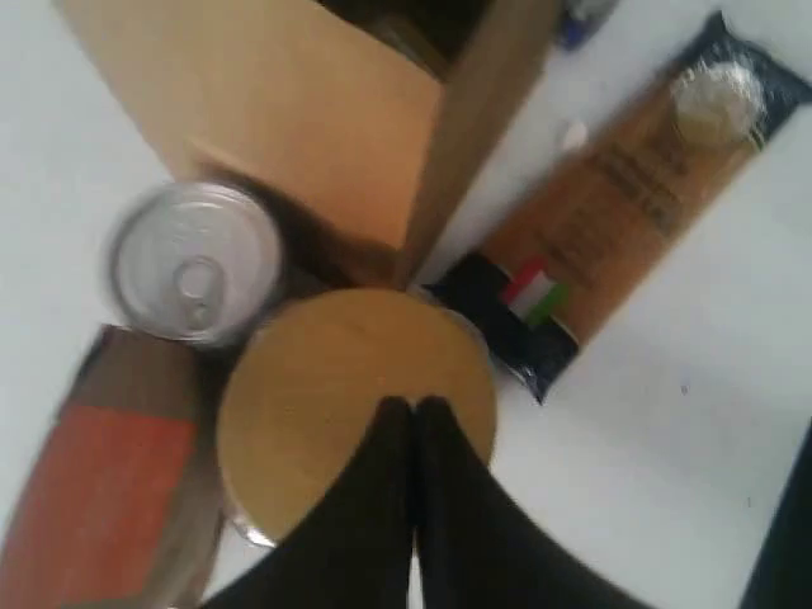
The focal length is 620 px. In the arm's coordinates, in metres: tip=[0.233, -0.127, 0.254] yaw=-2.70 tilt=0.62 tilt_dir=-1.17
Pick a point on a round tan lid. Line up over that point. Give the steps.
Round tan lid: at (308, 383)
Spot straight below the gripper: (392, 444)
Offset right in the picture ~ -0.031 m
Offset up in the picture ~ 0.019 m
Picture right, in the arm's axes = (cos(yaw), sin(yaw)) = (cos(-2.70), sin(-2.70)) = (-0.904, -0.427)
Picture up, in the arm's axes = (-sin(yaw), cos(yaw)) = (0.427, -0.904)
Move = offset right * picture right + offset up * picture up = -0.031 * (-0.904, -0.427) + 0.019 * (0.427, -0.904) = (0.036, -0.004) m
Target = tip + move = (0.233, -0.127) + (0.036, -0.004) = (0.269, -0.131) m
Distance to move = sqrt(0.036**2 + (-0.004)**2) = 0.036 m
Already lined up (within 0.02 m)? 0.036 >= 0.02, so no
